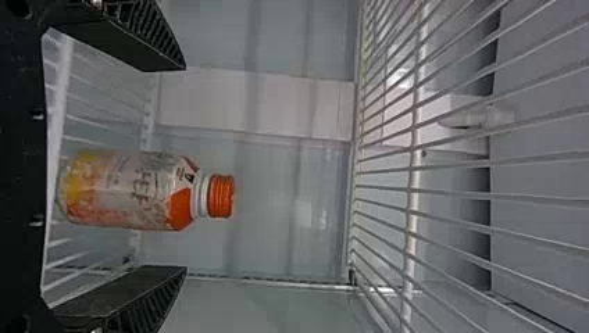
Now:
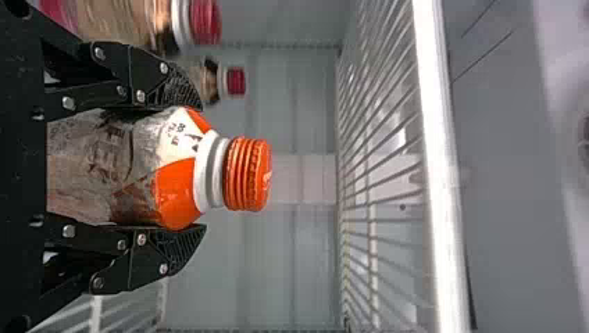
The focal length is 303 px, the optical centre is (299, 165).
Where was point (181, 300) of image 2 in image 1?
[157, 240]
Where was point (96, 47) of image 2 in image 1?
moved
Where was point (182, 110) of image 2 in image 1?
moved
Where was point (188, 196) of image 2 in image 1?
moved
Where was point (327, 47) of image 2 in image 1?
out of view
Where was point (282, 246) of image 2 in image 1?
[282, 186]
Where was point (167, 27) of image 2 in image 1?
out of view
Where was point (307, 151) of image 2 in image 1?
[320, 77]
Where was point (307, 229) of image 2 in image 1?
[313, 170]
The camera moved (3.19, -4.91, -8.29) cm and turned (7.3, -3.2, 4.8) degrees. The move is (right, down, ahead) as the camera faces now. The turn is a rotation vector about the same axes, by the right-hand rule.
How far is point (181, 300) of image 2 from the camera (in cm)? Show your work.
In image 1: (157, 240)
Lens distortion: small
Corrected for the turn = (157, 240) rotated by (-7.3, 3.2, -4.8) degrees = (180, 291)
Shift in y = 291 − 300 = -9 px, too small to triangulate
Estimated depth ≈ 46.8 cm
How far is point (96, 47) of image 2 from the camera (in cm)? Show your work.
In image 1: it moved, so can't triangulate
Estimated depth ≈ 10.9 cm
